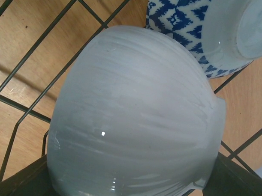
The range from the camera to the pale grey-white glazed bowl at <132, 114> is 2.8 inches.
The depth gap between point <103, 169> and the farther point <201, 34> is 1.4 inches.
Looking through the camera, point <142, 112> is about 2.8 inches away.
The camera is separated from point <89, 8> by 5.4 inches.
